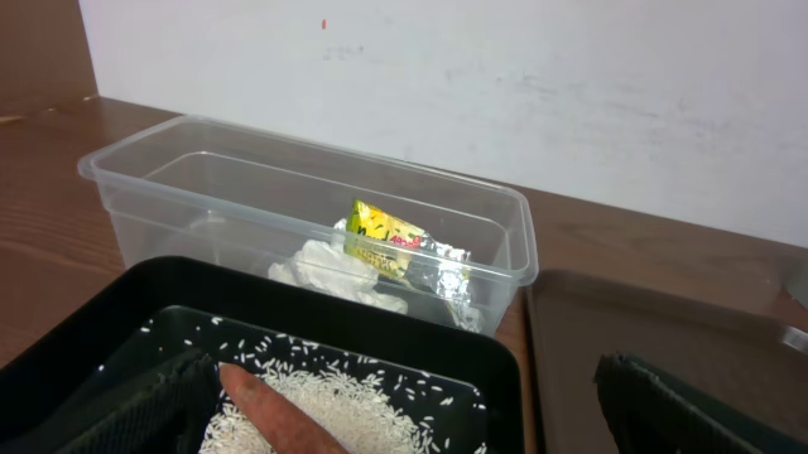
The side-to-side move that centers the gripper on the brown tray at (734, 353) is 11.7 inches right.
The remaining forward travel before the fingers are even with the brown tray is 8.3 inches.
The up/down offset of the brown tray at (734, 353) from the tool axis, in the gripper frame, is 7.6 inches down.
